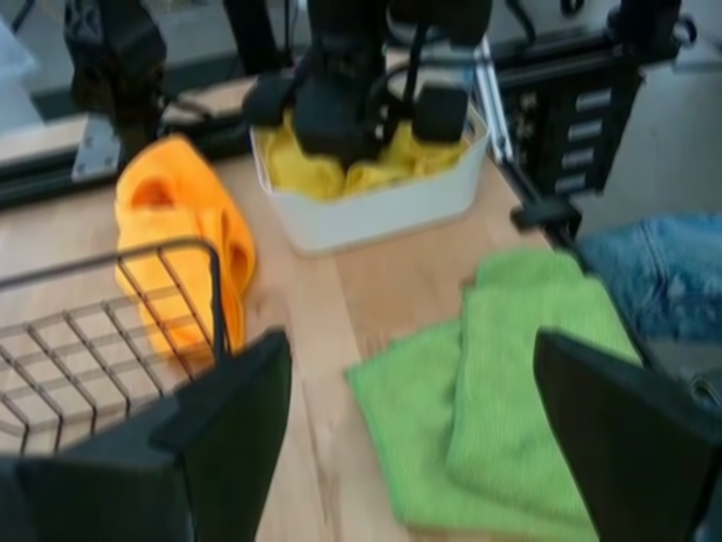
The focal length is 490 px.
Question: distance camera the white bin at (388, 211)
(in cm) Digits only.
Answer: 41.9

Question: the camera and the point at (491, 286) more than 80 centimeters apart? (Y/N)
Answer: N.

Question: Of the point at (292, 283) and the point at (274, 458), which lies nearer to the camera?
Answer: point at (274, 458)

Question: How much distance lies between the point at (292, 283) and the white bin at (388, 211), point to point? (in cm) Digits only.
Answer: 10.5

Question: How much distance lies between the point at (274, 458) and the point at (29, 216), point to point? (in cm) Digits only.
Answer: 57.1

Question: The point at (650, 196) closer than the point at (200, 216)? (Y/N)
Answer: N.

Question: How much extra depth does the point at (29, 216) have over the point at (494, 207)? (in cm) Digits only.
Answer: 7.4

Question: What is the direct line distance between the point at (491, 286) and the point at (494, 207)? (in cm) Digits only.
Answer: 10.9

